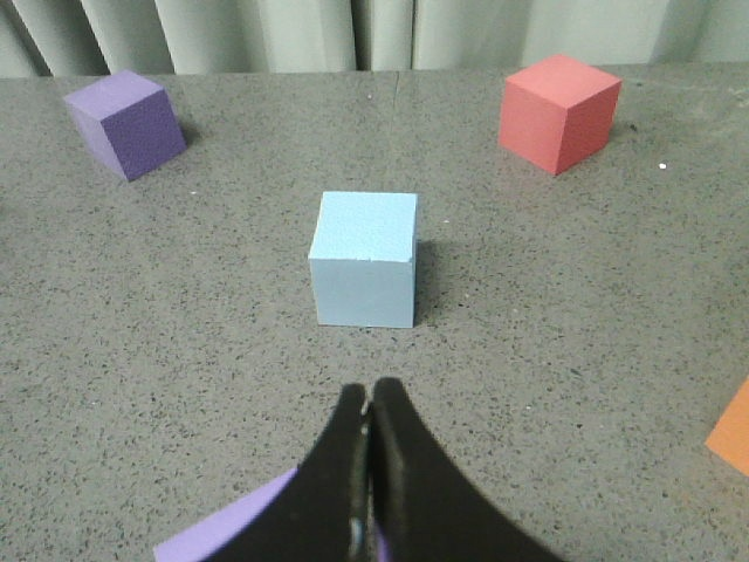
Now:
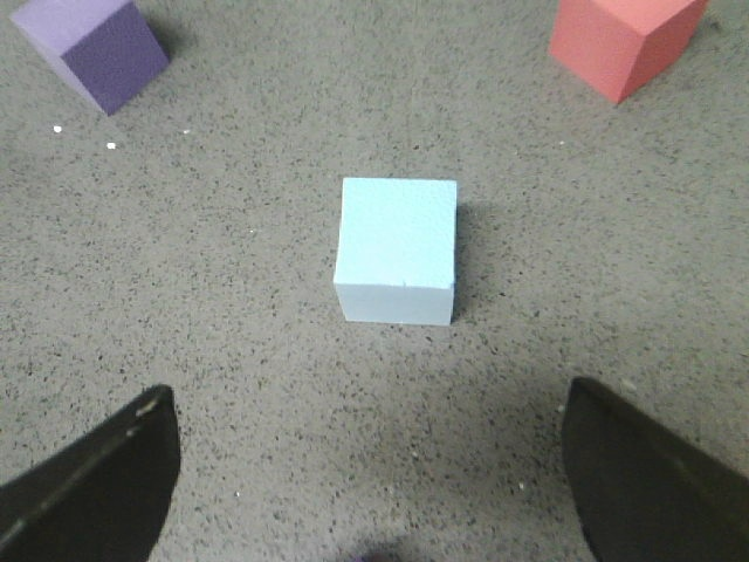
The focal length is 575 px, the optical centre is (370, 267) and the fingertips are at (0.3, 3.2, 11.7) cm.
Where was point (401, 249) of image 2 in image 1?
[368, 235]
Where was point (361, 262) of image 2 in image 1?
[333, 244]
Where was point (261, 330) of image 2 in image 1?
[240, 333]
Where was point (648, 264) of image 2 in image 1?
[588, 282]
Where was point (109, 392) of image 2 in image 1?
[89, 383]
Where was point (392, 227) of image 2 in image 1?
[361, 222]
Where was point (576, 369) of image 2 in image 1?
[527, 361]
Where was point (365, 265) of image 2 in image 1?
[337, 246]
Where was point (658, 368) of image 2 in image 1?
[601, 359]
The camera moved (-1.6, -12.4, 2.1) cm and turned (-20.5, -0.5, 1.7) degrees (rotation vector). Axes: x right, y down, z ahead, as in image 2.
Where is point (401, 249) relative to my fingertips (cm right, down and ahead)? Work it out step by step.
Same point in image 1: (368, 235)
Lens distortion: small
With the camera's turn undone = (368, 235) rotated by (20.5, 0.5, -1.7) degrees = (369, 15)
Disparity in y = 15 − 249 = -234 px
Pixels from centre = 15 − 267 = -252 px
Depth = (focal length × move down − pixels from centre × move ahead) / disparity = (575 × (-12.4) − (-252) × 2.1) / (-234) = (-7130 − (-529.2)) / (-234) = -6600.8 / (-234) = 28.2 cm
Right of the camera = (x − centre x) × depth / focal length = (401 − 370) × 28.2 / 575 = 1.5 cm
Down from the camera = (y − centre y) × depth / focal length = (249 − 267) × 28.2 / 575 = -0.9 cm
Offset = (right, down, depth) − fingertips = (1.5, -0.9, 28.2) − (0.3, 3.2, 11.7) = (1.2, -4.1, 16.5) cm
Would closing now pinch that exact spot? no
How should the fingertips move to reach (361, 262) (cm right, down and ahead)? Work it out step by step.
Same point in image 1: (333, 244)
Lens distortion: small
With the camera's turn undone = (333, 244) rotated by (20.5, 0.5, -1.7) degrees = (331, 27)
Disparity in y = 27 − 262 = -235 px
Pixels from centre = 27 − 267 = -240 px
Depth = (focal length × move down − pixels from centre × move ahead) / disparity = (575 × (-12.4) − (-240) × 2.1) / (-235) = (-7130 − (-504)) / (-235) = -6626 / (-235) = 28.2 cm
Right of the camera = (x − centre x) × depth / focal length = (361 − 370) × 28.2 / 575 = -0.4 cm
Down from the camera = (y − centre y) × depth / focal length = (262 − 267) × 28.2 / 575 = -0.2 cm
Offset = (right, down, depth) − fingertips = (-0.4, -0.2, 28.2) − (0.3, 3.2, 11.7) = (-0.7, -3.4, 16.5) cm
Would closing now pinch that exact spot? no
